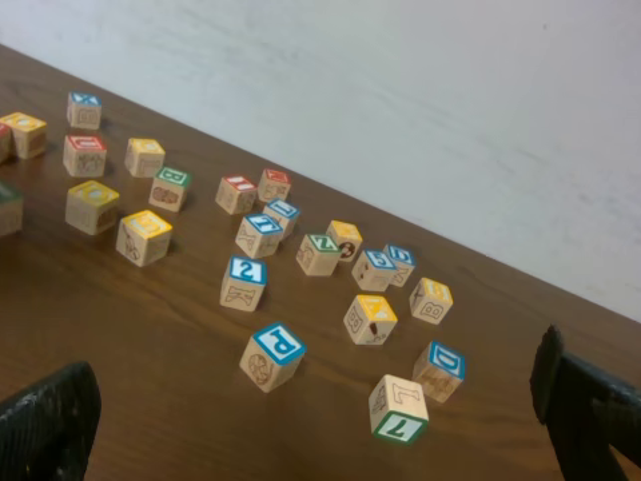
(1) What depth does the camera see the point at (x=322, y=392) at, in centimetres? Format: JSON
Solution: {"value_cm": 31.7}
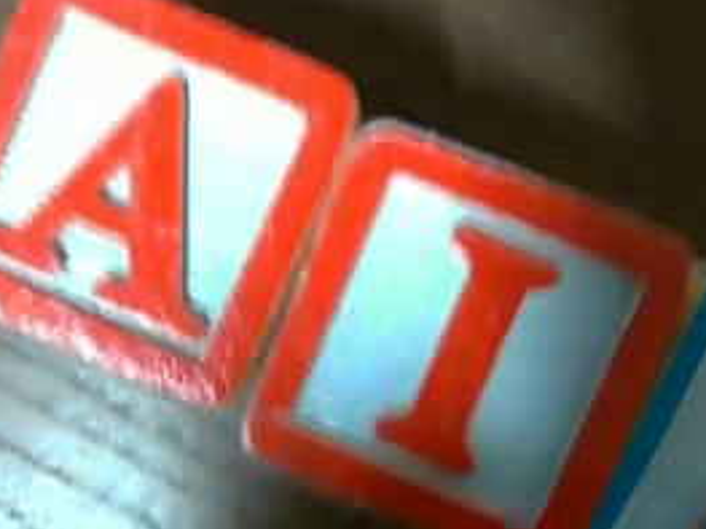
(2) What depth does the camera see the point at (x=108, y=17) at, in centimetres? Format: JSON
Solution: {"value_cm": 7.2}
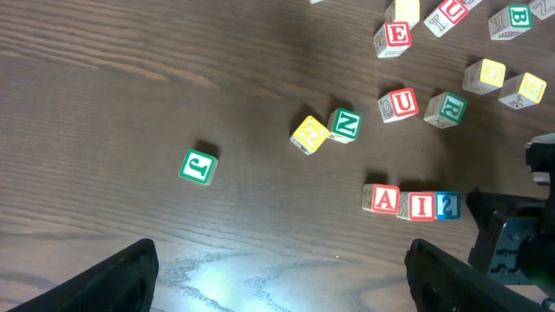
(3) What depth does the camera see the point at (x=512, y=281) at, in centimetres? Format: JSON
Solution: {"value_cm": 24.0}
